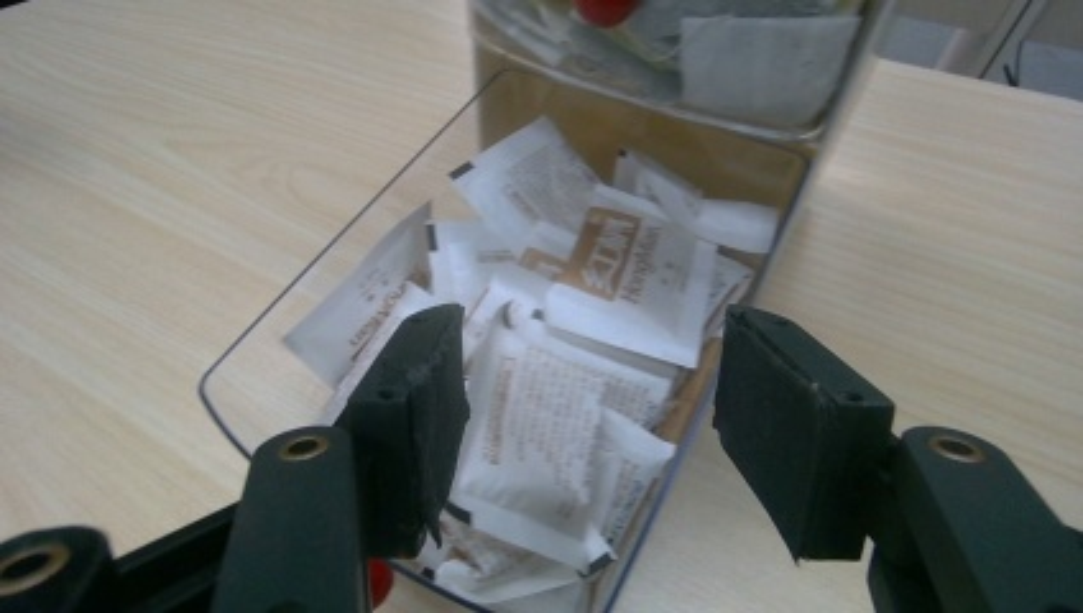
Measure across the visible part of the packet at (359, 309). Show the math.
Physical size ≈ 5.7 cm
Endpoints: (306, 365), (426, 242)
Size in the image = √((426 - 306)² + (365 - 242)²) = 172 px
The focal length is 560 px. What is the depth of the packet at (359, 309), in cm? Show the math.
Depth = focal length × physical size / size in the image = 560 × 5.7 / 172 = 18.6 cm
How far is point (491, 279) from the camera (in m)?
0.19
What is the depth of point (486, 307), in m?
0.18
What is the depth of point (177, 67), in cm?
38.7
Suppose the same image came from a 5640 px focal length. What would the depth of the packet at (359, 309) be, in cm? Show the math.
Depth = focal length × physical size / size in the image = 5640 × 5.7 / 172 = 186.9 cm
